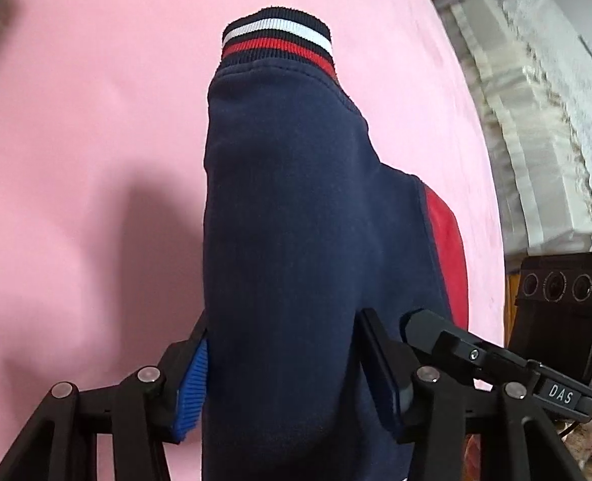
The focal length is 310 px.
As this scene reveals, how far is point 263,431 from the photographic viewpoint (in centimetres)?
9.2

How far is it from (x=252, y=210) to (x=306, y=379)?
60 millimetres

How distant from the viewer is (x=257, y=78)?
110 mm

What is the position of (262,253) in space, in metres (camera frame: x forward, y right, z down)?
(0.103, -0.011, 0.004)

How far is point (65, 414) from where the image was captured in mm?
55

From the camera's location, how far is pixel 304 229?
0.106m

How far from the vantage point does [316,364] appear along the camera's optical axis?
0.327ft

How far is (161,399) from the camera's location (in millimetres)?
69

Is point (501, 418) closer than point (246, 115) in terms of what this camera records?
Yes

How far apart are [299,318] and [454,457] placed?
0.218ft

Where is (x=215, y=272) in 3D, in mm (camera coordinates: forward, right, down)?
(106, -28, 11)

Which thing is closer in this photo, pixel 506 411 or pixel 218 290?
pixel 506 411

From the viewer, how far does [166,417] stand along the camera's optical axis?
0.210 feet

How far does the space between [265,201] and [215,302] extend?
0.039 m

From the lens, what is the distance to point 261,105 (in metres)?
0.110

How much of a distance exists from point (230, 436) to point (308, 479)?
1.32 inches
